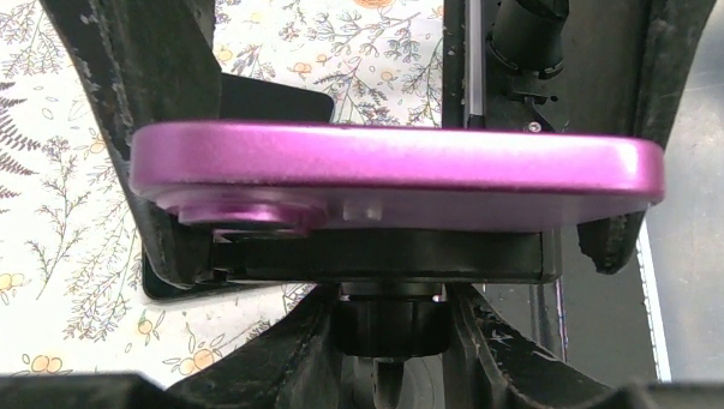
Depth comparison of the spot at (12, 264) and the spot at (464, 18): the farther is the spot at (464, 18).
The estimated distance from the spot at (425, 22) to the spot at (12, 264) is 14 inches.
The picture puts the spot at (425, 22) at a depth of 18 inches.
From the lens, the spot at (717, 152) is about 15 inches away.
